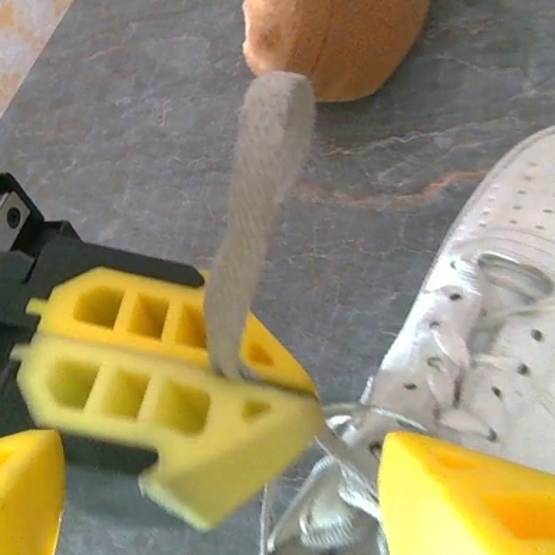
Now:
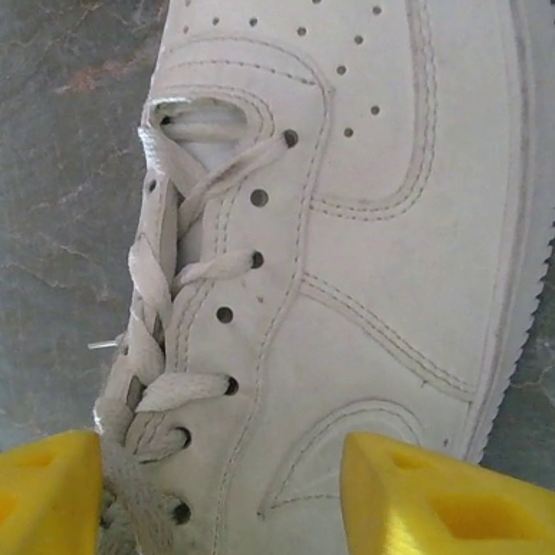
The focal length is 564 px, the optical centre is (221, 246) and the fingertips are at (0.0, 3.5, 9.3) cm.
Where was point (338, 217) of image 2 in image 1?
out of view
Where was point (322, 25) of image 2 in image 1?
out of view
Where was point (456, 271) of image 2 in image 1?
out of view
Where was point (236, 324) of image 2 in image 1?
[502, 400]
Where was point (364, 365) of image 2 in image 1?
out of view
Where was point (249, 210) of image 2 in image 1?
[529, 339]
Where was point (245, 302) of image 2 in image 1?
[509, 390]
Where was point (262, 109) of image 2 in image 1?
out of view
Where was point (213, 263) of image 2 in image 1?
[498, 359]
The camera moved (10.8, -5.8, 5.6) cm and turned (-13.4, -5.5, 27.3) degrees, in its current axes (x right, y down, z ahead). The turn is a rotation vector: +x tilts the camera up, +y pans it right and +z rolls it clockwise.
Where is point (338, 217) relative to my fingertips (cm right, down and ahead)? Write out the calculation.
In image 1: out of view, so can't triangulate
Estimated depth ≈ 11.7 cm
Right of the camera = (x − centre x) × depth ÷ focal length = (338 − 221) × 11.7 ÷ 564 = 2.4 cm
Down from the camera = (y − centre y) × depth ÷ focal length = (217 − 246) × 11.7 ÷ 564 = -0.6 cm
From the fingertips = (right, down, depth) − fingertips = (2.4, -0.6, 11.7) − (0.0, 3.5, 9.3) = (2.4, -4.1, 2.4) cm
If I closed now, would that point be between the fingertips? no
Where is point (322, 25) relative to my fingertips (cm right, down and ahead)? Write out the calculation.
In image 1: out of view, so can't triangulate
Estimated depth ≈ 11.3 cm
Right of the camera = (x − centre x) × depth ÷ focal length = (322 − 221) × 11.3 ÷ 564 = 2.0 cm
Down from the camera = (y − centre y) × depth ÷ focal length = (25 − 246) × 11.3 ÷ 564 = -4.4 cm
From the fingertips = (right, down, depth) − fingertips = (2.0, -4.4, 11.3) − (0.0, 3.5, 9.3) = (2.0, -7.9, 2.0) cm
If I closed now, would that point be between the fingertips? no
